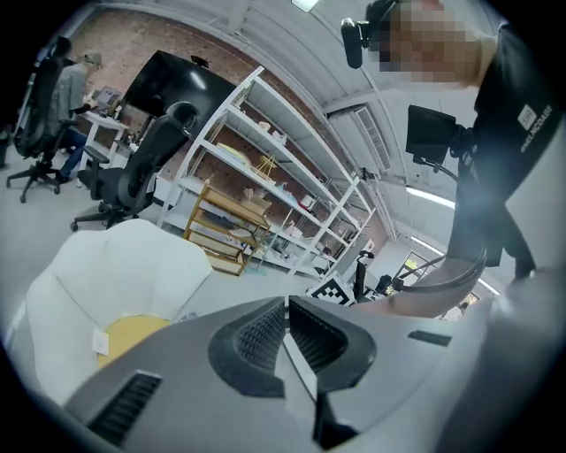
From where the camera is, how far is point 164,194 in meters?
1.452

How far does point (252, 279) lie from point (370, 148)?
105.93 inches

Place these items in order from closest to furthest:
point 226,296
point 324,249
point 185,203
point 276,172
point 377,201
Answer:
point 226,296 < point 185,203 < point 276,172 < point 324,249 < point 377,201

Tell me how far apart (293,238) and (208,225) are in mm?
1139

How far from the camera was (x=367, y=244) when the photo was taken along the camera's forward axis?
2.911 meters

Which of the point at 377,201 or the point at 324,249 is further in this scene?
the point at 377,201

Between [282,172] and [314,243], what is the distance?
1228mm

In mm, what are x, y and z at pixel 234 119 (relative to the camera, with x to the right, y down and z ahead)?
(-527, -1147, 1127)

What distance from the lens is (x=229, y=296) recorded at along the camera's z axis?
45.18 inches

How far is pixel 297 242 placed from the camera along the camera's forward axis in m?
1.908

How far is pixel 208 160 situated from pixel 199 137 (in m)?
0.636

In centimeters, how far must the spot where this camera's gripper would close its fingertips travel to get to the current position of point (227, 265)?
132.3

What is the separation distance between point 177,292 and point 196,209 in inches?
28.20

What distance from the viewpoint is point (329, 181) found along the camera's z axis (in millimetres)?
2357

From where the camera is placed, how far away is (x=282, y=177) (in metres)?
2.029

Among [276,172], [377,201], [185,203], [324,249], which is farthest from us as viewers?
[377,201]

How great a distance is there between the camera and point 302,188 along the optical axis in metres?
2.248

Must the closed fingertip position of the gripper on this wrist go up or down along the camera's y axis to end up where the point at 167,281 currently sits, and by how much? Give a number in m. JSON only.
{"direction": "down", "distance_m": 0.158}

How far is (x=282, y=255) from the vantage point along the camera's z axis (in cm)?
213.0

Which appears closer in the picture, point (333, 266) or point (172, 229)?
point (172, 229)

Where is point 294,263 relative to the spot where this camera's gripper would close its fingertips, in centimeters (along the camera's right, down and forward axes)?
(13.6, 51.2, 197.6)

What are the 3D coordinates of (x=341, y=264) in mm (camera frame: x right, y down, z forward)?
(1413, 903, 3119)

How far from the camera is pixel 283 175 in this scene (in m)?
2.025

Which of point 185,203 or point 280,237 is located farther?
point 280,237

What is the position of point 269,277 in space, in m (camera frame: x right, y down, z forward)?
(-0.215, 0.680, 1.761)

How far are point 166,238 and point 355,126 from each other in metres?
2.465

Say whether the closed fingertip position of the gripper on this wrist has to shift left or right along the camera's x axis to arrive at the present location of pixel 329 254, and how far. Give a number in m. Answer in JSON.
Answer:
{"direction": "right", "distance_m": 0.821}
